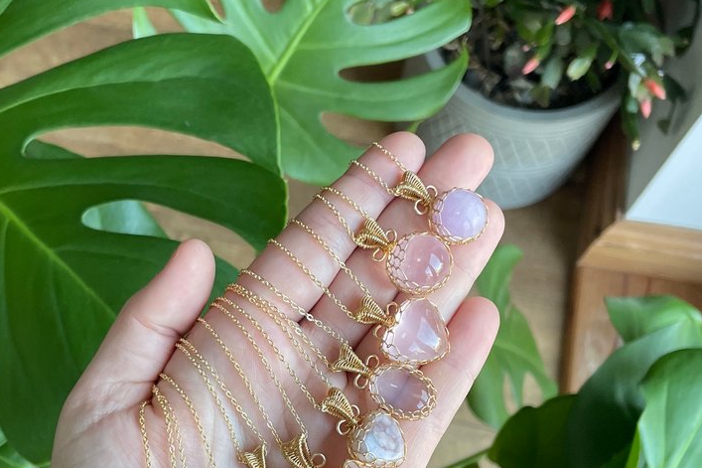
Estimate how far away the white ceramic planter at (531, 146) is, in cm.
48.8
